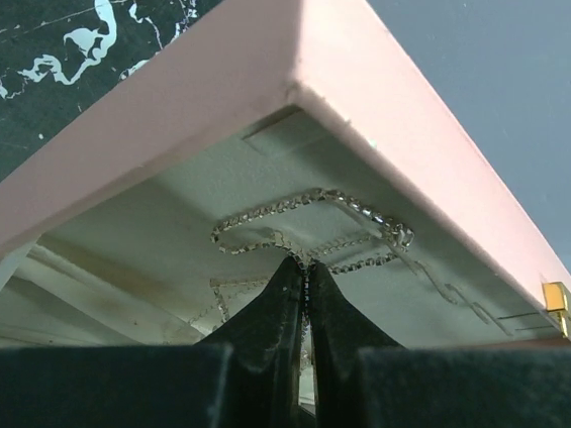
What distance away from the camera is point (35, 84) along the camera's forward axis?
0.835 feet

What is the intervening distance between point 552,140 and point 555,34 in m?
0.16

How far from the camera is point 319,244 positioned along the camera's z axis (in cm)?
13.1

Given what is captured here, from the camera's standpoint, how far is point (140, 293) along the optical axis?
0.585 feet

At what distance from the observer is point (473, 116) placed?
532 millimetres

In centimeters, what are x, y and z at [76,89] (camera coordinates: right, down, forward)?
(-12.5, -7.5, 27.0)

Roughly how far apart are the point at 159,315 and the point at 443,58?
1.378 feet

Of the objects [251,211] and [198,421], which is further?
[251,211]

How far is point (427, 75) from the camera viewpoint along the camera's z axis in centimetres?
49.7

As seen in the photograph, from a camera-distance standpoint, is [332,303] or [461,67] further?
[461,67]

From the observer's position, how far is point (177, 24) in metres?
0.33

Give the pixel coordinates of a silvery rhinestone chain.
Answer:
[316,198]

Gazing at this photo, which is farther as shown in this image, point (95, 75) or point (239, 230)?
point (95, 75)

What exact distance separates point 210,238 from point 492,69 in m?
0.44

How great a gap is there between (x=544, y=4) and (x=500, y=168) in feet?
0.86

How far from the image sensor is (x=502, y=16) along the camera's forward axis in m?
0.41

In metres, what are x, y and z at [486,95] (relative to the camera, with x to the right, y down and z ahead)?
(0.236, -0.139, 0.498)

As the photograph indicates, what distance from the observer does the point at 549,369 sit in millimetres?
31
